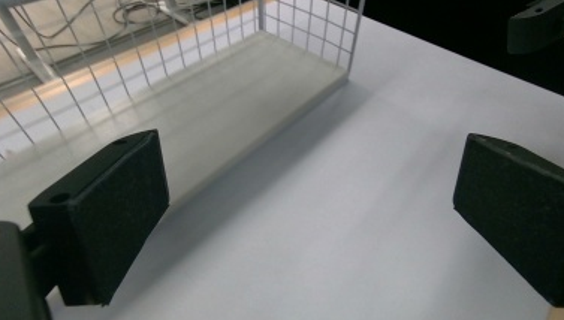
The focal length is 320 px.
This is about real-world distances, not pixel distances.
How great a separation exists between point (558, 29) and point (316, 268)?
0.212 metres

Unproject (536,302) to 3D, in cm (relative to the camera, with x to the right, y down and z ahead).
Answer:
(19.1, 10.7, 24.1)

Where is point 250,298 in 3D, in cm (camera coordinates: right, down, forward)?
(-2.3, 10.0, 23.7)

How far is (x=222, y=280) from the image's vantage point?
0.803 feet

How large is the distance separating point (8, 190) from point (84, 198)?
0.283 meters

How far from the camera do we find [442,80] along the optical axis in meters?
0.424

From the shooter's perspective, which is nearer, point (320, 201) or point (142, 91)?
point (320, 201)

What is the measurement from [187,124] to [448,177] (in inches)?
10.41

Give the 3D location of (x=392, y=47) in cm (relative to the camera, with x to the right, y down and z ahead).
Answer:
(16.6, -16.9, 47.6)

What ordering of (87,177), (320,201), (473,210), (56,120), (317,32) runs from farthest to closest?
(317,32)
(56,120)
(320,201)
(473,210)
(87,177)

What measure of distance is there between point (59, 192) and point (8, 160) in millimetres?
308

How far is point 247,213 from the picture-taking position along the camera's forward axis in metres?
0.283

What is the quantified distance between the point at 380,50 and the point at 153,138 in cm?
45.0

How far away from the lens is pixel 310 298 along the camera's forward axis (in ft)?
0.782

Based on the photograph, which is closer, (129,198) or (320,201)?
(129,198)

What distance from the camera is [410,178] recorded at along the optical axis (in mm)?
312

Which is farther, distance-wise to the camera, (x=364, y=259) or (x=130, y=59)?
(x=130, y=59)

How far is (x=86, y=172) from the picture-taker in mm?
69

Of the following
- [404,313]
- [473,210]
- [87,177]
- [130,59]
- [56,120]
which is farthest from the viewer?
[130,59]

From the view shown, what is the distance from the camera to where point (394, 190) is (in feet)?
0.994

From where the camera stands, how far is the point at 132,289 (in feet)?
0.779

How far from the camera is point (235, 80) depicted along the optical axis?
0.383 meters

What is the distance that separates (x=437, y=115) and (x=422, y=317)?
23.3cm
